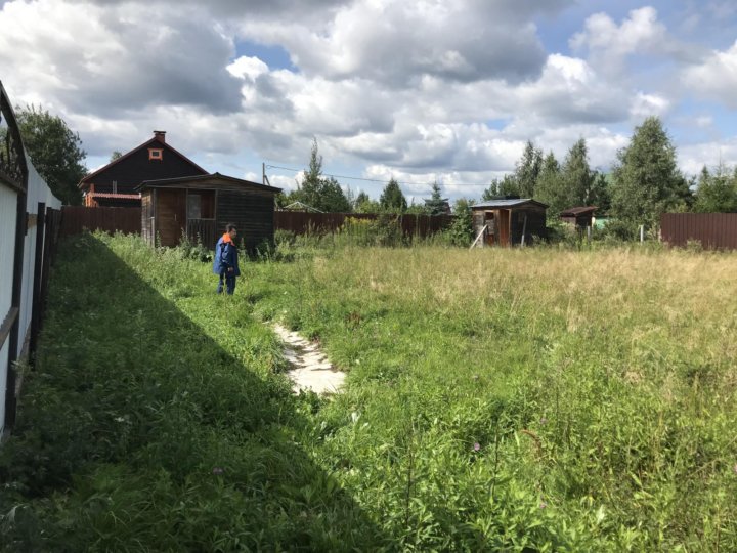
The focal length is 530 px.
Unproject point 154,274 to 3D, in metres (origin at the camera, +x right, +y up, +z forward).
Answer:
(-4.58, 0.03, 11.33)

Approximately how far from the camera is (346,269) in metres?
11.5

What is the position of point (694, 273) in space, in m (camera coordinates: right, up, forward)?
(6.47, 0.05, 10.52)

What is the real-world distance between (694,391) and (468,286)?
5.33 meters

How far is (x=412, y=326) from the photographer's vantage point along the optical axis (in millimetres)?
7121

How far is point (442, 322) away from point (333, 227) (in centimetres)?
2208

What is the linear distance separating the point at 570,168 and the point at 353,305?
167 ft

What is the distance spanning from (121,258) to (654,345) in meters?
12.3

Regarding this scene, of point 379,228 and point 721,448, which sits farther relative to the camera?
point 379,228

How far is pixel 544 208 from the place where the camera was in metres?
28.3

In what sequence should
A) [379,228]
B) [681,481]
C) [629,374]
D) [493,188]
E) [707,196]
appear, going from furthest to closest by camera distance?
[493,188] > [707,196] > [379,228] > [629,374] > [681,481]

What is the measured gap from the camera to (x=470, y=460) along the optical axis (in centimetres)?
371

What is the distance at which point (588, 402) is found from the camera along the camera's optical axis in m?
3.96

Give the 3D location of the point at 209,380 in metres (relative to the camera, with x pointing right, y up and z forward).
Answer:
(-1.45, -0.95, 4.83)

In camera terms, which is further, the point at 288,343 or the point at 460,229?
the point at 460,229

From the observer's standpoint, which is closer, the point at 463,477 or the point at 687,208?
the point at 463,477

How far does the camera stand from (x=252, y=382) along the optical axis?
5.02 metres

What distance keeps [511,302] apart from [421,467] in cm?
539

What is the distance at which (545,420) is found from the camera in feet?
12.4

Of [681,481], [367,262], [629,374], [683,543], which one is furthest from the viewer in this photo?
[367,262]

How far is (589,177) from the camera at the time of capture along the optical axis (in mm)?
53562

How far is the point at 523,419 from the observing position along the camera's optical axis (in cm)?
423

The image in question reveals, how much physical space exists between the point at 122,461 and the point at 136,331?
3368 millimetres
